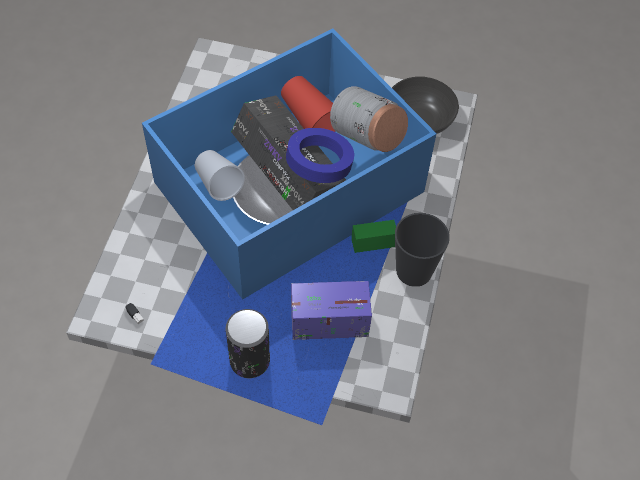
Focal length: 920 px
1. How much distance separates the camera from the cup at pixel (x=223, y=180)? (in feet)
5.5
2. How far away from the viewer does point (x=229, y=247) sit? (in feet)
4.8
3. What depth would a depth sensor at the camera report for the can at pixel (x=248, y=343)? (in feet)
4.6
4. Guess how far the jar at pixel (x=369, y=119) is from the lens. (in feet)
5.1
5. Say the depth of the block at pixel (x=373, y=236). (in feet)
5.2
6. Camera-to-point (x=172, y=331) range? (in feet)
5.0
